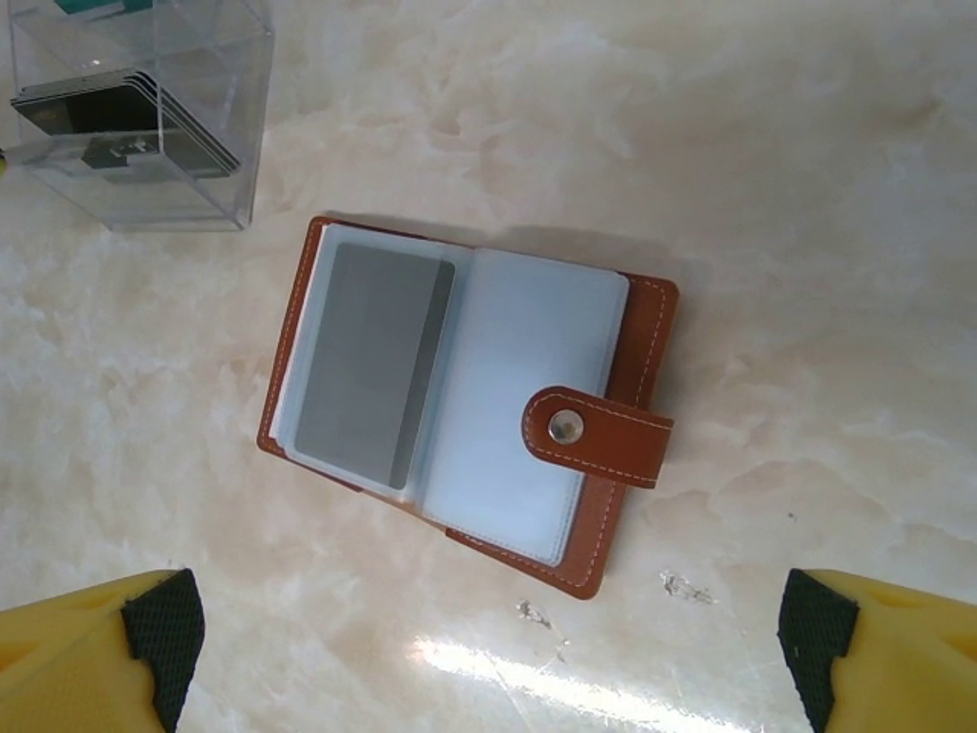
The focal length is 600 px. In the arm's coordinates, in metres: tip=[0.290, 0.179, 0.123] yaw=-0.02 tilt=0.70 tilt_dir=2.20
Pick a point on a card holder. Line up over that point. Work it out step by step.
Card holder: at (565, 451)
Going straight down, the gripper lands at: (649, 509)
Offset right in the picture ≈ -0.013 m
Offset up in the picture ≈ 0.020 m
Picture right, in the arm's axes = (cos(yaw), sin(yaw)) = (cos(-0.02), sin(-0.02)) = (1.000, -0.020)
Picture up, in the arm's axes = (-sin(yaw), cos(yaw)) = (0.020, 1.000)
Move = offset right × picture right + offset up × picture up = -0.013 × (1.000, -0.020) + 0.020 × (0.020, 1.000) = (-0.013, 0.020) m
New position = tip + move = (0.290, 0.179) + (-0.013, 0.020) = (0.277, 0.199) m
Distance to move = √((-0.013)² + 0.020²) = 0.024 m
Lined up already (within 0.02 m)? 0.024 ≥ 0.02, so no
